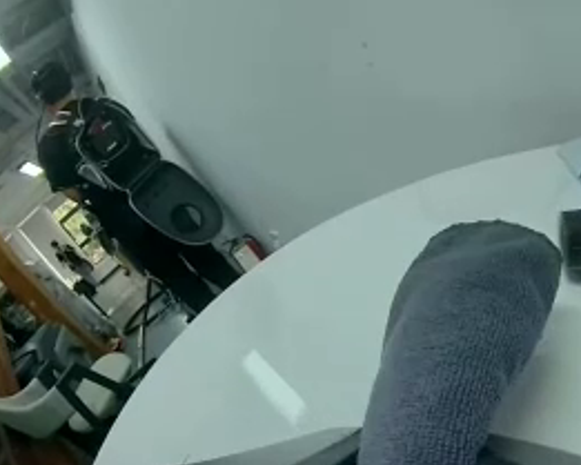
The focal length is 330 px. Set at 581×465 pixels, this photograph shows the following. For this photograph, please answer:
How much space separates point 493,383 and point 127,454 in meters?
0.316

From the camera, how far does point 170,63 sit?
109.5 cm

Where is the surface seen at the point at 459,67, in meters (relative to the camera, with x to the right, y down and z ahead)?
(0.173, -0.188, 0.321)

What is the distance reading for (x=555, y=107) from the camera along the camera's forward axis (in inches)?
9.92

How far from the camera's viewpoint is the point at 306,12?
46.9cm

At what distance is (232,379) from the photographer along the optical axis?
0.256 metres

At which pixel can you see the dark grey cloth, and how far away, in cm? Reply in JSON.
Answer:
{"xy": [437, 397], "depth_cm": 7.1}

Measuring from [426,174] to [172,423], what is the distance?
1.430 feet

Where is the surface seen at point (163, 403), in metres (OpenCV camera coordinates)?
(-0.122, 0.149, 0.293)

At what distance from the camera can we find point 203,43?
0.809m

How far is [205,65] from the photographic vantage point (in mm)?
878

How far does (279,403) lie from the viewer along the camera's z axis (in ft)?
0.664

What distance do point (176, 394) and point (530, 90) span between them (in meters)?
0.442

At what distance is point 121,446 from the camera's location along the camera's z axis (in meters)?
0.283

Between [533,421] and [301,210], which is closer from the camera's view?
[533,421]

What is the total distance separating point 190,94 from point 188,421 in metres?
1.070

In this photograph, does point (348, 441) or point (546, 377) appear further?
point (546, 377)

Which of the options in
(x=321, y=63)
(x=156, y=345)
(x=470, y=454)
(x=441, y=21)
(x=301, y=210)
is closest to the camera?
(x=470, y=454)
